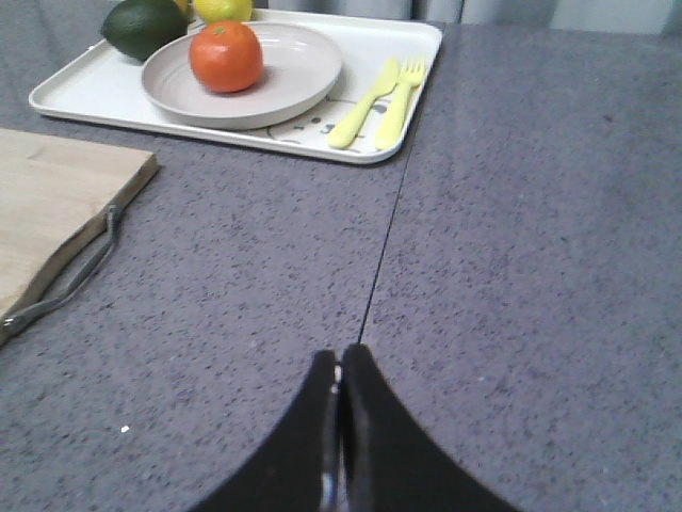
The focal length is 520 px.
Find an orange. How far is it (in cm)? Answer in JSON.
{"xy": [226, 52], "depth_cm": 49.0}
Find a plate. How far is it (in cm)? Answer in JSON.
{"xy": [302, 59], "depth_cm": 58.5}
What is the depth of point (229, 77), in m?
0.50
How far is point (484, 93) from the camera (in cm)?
53.0
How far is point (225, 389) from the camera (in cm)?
29.9
